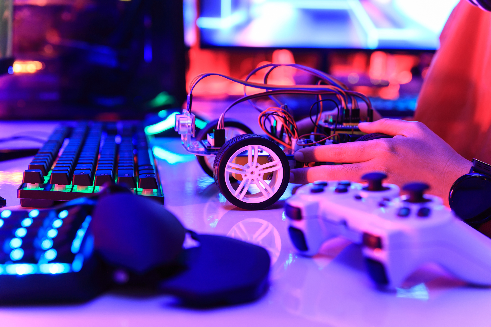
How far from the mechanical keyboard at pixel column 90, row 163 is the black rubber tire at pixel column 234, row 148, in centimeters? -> 15 centimeters
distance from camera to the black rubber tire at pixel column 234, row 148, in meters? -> 0.50 meters
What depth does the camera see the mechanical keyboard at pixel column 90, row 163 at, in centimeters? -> 54 centimeters
